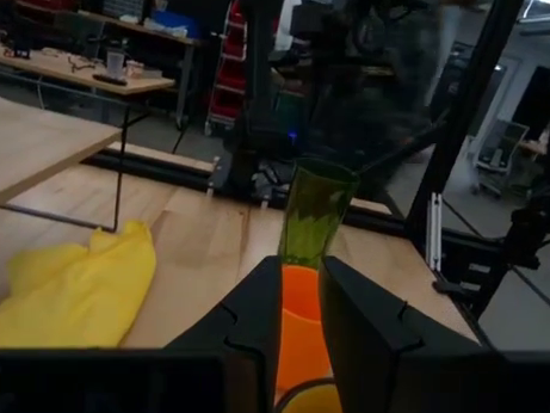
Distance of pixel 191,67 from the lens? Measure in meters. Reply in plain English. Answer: 3.67 meters or so.
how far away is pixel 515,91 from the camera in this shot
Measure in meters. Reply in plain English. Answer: I'd estimate 4.50 meters.
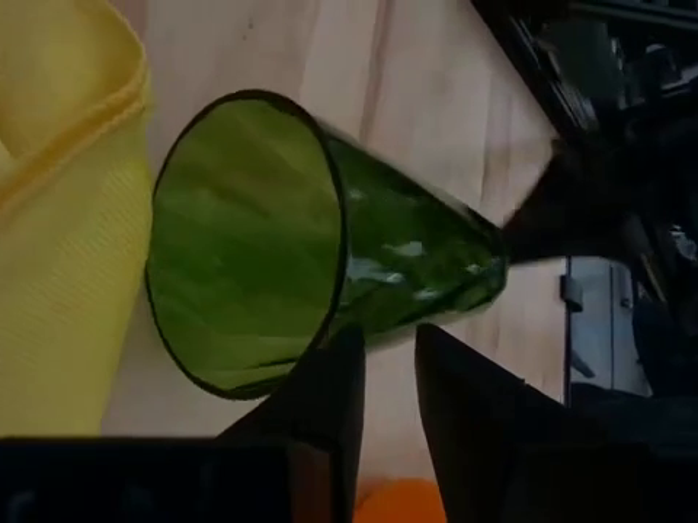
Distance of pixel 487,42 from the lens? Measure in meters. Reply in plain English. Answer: 0.38 meters or so.
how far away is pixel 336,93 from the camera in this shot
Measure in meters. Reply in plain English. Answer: I'd estimate 0.24 meters.
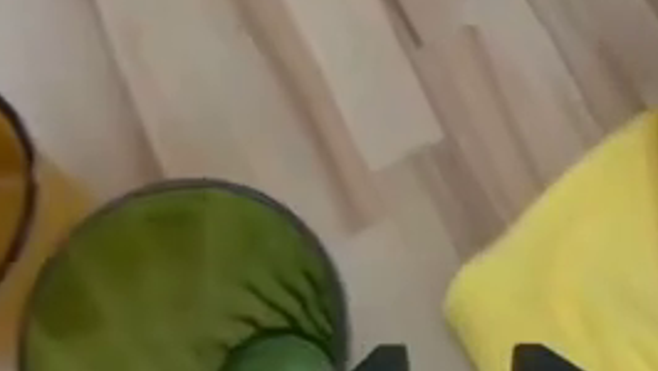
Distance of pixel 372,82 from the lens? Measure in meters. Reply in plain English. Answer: 0.41 meters or so.
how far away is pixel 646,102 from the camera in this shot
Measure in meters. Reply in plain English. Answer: I'd estimate 0.39 meters.
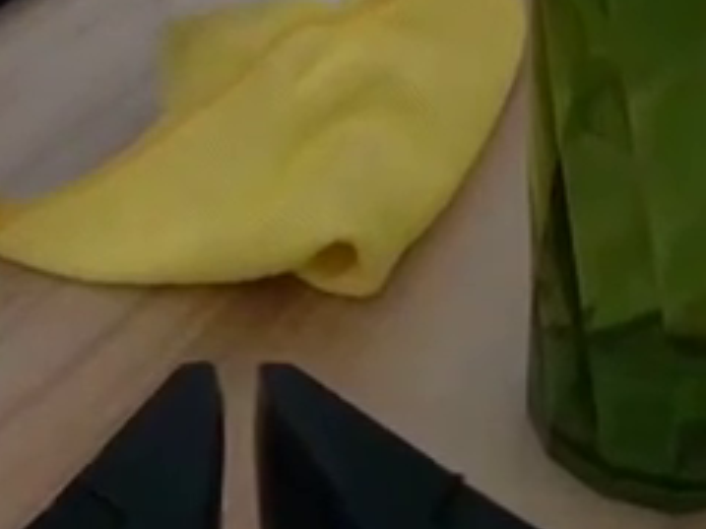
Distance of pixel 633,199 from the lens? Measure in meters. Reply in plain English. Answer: 0.20 meters or so.
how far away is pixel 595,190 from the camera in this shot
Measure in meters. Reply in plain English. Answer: I'd estimate 0.20 meters.
